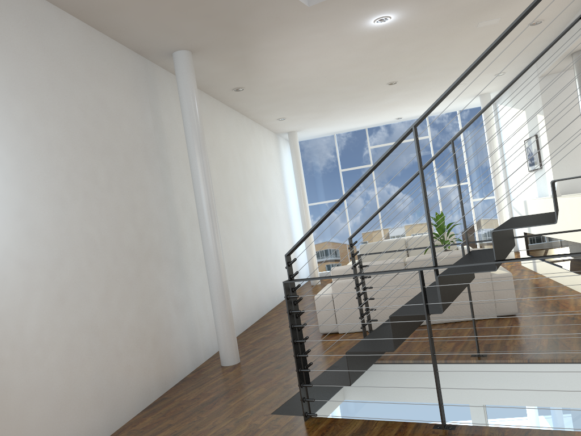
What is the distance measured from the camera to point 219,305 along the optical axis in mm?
3801

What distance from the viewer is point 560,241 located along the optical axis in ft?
15.7

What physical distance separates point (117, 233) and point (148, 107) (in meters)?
1.14

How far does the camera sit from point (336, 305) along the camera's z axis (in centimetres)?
427

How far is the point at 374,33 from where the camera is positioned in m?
4.05

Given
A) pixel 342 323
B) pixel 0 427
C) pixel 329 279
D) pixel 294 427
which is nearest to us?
pixel 0 427

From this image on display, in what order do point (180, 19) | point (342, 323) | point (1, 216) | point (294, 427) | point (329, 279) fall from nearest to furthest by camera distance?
point (1, 216) < point (294, 427) < point (180, 19) < point (342, 323) < point (329, 279)

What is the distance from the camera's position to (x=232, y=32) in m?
3.58

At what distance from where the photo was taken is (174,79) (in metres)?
4.30

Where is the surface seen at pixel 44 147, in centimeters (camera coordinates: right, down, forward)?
(-126, -43, 257)

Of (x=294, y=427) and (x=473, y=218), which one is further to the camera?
(x=473, y=218)

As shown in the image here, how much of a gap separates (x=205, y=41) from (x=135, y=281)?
1.81 m

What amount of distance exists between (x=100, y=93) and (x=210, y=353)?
2211 mm

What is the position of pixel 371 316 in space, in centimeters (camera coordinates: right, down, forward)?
(68, 71, 420)

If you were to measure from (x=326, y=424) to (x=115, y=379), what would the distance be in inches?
49.1

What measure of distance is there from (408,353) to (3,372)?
7.88 feet

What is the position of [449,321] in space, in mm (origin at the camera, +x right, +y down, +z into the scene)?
(1283, 731, 4068)

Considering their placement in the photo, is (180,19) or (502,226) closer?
(502,226)

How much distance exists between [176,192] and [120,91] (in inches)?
36.0

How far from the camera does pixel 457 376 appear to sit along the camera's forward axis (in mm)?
3108

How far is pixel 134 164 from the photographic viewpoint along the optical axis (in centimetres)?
342

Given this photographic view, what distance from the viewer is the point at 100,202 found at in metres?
2.97

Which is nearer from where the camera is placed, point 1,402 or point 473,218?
point 1,402
